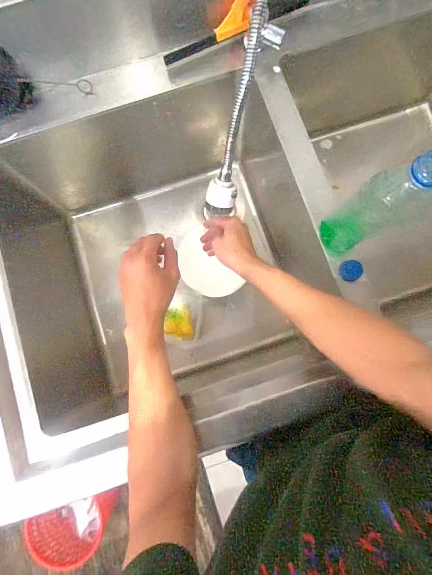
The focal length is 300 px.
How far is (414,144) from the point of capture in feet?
2.869

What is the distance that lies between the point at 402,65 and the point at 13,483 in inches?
48.44

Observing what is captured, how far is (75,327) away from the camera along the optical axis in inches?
26.46

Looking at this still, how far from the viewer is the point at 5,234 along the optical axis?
51.5cm

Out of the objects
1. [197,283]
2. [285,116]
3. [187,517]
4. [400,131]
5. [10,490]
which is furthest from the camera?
[400,131]

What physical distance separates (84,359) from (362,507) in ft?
1.847

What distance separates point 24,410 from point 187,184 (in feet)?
2.051

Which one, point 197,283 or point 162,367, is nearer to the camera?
point 162,367

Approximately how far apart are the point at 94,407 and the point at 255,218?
586 millimetres

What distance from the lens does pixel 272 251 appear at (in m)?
0.771

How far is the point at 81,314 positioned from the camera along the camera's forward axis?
71.5cm

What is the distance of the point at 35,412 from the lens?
45.6 centimetres

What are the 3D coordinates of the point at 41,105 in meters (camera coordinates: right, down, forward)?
(-0.321, -0.336, 0.546)

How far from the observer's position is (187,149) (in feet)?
2.463

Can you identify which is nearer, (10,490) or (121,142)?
(10,490)

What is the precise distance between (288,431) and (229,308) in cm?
40.6

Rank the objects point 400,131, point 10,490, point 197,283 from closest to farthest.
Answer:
point 10,490 < point 197,283 < point 400,131

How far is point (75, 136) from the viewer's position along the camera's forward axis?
2.258 feet

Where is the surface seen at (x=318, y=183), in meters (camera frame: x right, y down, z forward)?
(0.172, -0.174, 0.496)

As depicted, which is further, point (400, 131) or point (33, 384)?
point (400, 131)

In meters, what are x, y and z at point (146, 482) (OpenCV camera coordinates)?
(-0.082, 0.229, 0.349)

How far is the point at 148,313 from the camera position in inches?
15.74

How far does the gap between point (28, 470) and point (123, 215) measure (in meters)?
0.616
